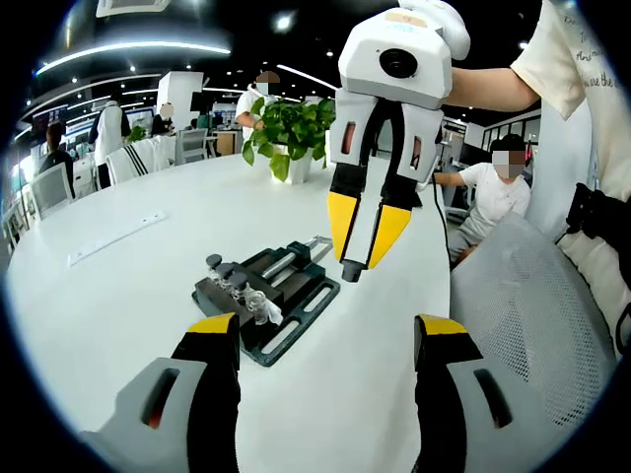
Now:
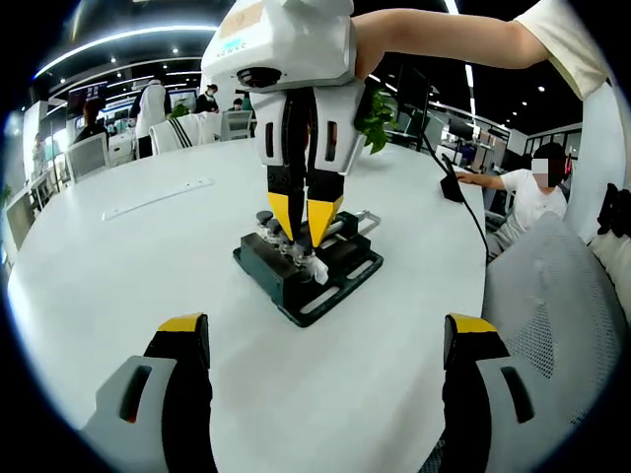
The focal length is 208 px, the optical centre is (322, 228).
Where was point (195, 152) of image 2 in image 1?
[152, 180]
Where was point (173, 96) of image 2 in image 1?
[130, 116]
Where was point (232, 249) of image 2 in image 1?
[190, 293]
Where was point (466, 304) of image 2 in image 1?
hidden
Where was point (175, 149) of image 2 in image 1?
[132, 177]
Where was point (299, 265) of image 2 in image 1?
[252, 310]
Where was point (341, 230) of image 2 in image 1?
[293, 262]
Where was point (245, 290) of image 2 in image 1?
hidden
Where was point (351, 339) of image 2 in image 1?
[315, 372]
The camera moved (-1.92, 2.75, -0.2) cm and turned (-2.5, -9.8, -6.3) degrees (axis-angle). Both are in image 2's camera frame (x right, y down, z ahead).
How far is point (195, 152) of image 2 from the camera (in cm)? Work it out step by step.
Same point in image 1: (152, 180)
Lens distortion: too large to triangulate
Depth ≈ 71.3 cm
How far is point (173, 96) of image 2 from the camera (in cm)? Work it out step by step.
Same point in image 1: (130, 116)
Lens distortion: too large to triangulate
Depth ≈ 340.2 cm
